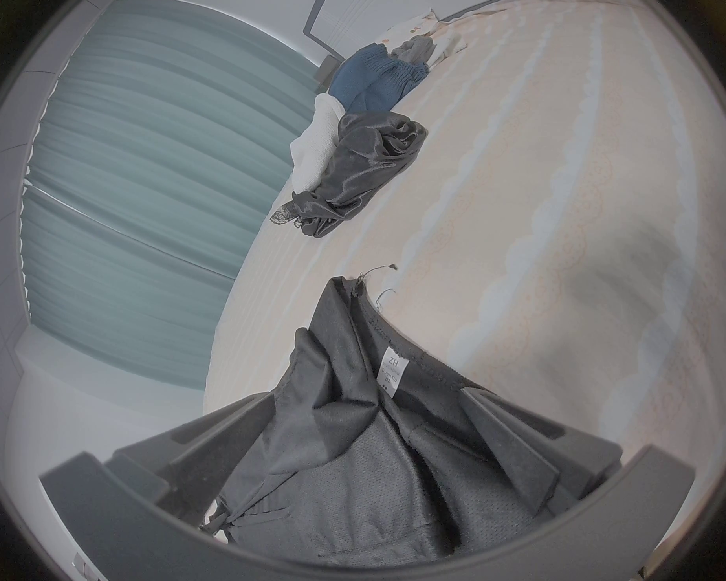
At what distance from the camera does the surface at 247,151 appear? 1120 millimeters.
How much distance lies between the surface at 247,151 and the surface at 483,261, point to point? 1630 millimeters.
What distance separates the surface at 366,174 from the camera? 207 millimeters.
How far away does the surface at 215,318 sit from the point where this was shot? 1586 millimeters.
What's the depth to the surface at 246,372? 384 millimeters.
